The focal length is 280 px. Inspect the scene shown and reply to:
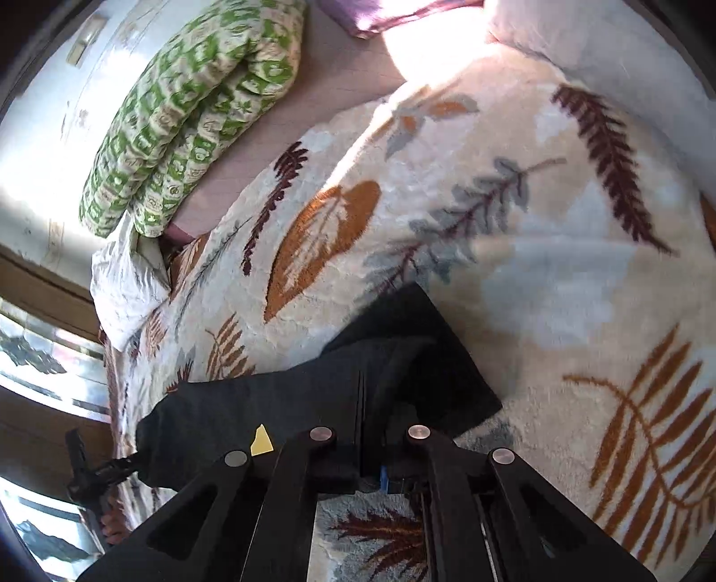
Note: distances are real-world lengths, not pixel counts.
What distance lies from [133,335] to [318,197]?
0.65 metres

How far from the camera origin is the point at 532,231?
0.479 ft

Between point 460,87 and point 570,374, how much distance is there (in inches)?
12.44

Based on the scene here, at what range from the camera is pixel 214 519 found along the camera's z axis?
4.1 cm

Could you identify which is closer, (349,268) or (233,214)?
(349,268)

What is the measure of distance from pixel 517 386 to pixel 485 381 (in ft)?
0.06

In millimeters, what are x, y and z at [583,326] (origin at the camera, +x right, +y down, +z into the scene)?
(117, 10, 113)

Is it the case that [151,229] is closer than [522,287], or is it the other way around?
[522,287]

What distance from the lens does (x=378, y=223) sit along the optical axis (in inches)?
8.69

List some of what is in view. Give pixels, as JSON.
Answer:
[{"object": "black pants", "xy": [415, 349]}]

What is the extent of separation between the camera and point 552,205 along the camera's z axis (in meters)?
0.14

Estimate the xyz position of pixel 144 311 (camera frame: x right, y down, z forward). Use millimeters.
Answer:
(-490, 8, 468)

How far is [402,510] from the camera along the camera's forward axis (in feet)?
0.44

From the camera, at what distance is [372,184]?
0.796ft

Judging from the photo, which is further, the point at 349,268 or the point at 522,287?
the point at 349,268

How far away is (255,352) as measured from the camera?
0.26 meters

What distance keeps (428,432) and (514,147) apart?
0.21 meters

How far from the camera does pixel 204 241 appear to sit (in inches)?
18.30
